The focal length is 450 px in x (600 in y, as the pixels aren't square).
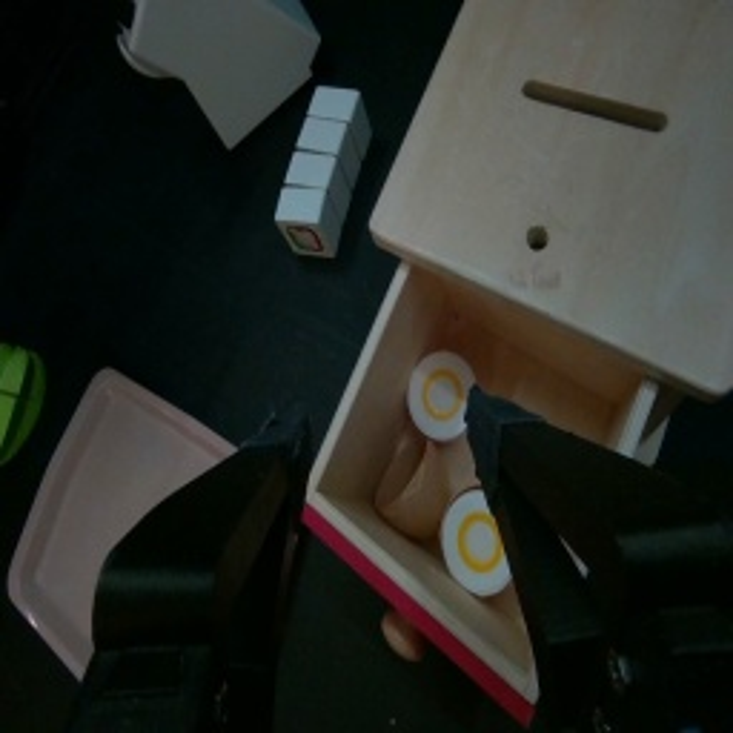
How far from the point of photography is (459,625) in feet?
0.549

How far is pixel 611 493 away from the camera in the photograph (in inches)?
3.30

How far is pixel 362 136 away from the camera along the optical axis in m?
0.334

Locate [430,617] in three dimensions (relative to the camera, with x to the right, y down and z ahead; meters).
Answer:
(0.024, 0.072, 0.171)

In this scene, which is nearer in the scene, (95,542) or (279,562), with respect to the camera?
(279,562)

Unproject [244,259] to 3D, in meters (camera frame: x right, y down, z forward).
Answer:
(-0.097, -0.062, 0.352)

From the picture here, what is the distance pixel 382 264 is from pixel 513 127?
5.14 inches

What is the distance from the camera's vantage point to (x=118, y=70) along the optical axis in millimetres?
483

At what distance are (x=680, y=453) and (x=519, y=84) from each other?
0.164 meters

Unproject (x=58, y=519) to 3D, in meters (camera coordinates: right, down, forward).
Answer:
(-0.235, 0.088, 0.338)

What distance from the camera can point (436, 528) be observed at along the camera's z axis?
233 mm

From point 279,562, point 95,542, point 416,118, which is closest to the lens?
point 279,562

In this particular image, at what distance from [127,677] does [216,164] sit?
0.378 metres

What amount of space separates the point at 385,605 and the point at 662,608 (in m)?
0.199

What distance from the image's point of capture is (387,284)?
30.7 centimetres

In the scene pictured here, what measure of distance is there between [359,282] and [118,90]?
35.1 centimetres

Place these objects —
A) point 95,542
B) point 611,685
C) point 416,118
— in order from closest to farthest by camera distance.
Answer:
point 611,685 → point 416,118 → point 95,542

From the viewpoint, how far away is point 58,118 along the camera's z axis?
0.493 m

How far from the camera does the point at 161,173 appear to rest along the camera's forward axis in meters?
0.414

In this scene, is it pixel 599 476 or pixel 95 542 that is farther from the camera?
pixel 95 542

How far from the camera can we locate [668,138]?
0.178 m

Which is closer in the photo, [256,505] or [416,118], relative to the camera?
[256,505]

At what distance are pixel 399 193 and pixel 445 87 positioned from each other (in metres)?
0.045
